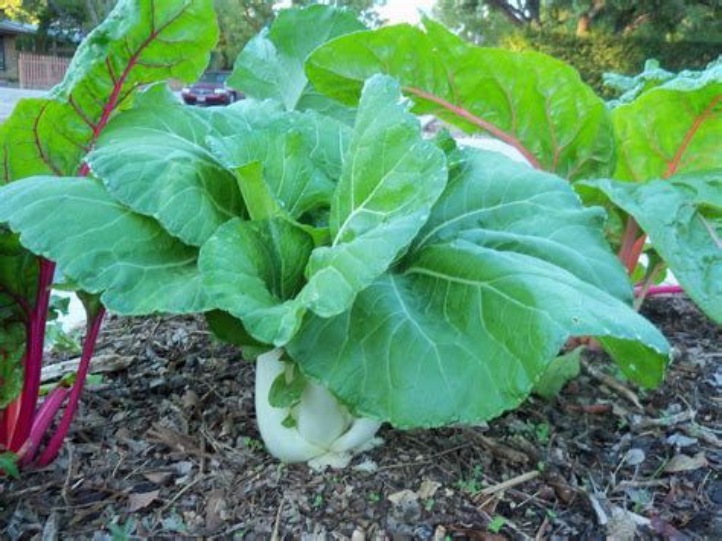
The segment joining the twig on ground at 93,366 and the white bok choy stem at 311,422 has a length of 9 in.
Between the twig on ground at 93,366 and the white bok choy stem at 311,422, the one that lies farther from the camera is the twig on ground.
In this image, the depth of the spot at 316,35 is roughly 31 in.
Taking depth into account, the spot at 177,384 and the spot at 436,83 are 12 in apart.
